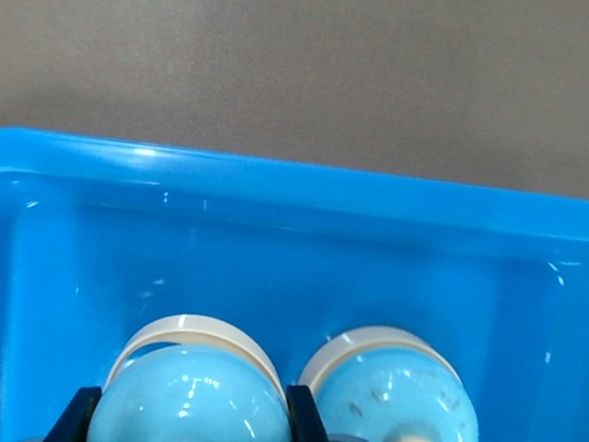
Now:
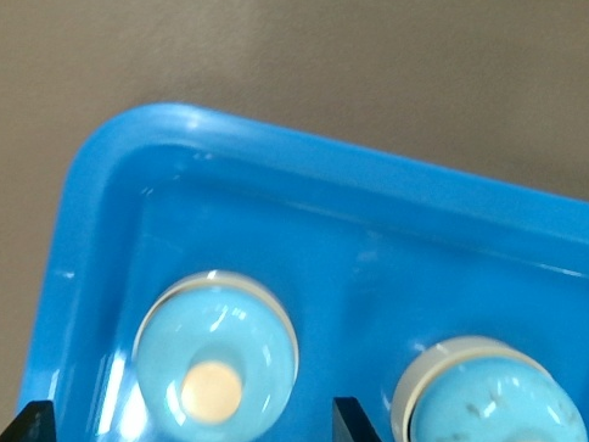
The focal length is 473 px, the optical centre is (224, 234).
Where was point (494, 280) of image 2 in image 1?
[386, 268]
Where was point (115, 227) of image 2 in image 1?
out of view
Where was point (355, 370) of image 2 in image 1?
hidden
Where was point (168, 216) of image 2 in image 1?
[42, 239]
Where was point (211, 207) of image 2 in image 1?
[85, 225]
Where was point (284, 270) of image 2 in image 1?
[169, 282]
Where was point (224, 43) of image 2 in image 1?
[76, 52]
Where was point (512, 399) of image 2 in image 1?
[400, 392]
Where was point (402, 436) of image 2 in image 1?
hidden
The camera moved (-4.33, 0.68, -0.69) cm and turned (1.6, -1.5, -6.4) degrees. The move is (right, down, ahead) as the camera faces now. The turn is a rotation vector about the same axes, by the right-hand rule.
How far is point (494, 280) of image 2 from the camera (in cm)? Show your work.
In image 1: (386, 268)
Lens distortion: small
Corrected for the turn = (386, 268) rotated by (-1.6, 1.5, 6.4) degrees = (395, 300)
Parallax in x = 395 - 494 = -99 px
Pixels from centre = 395 - 224 = 171 px
Depth = (focal length * move right - pixels from centre * move ahead) / parallax = (473 * (-4.33) - 171 * (-0.69)) / (-99) = (-2048.09 - (-117.99)) / (-99) = -1930.1 / (-99) = 19.5 cm
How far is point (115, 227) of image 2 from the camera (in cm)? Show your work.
In image 1: out of view, so can't triangulate
Depth by eye: about 17.0 cm
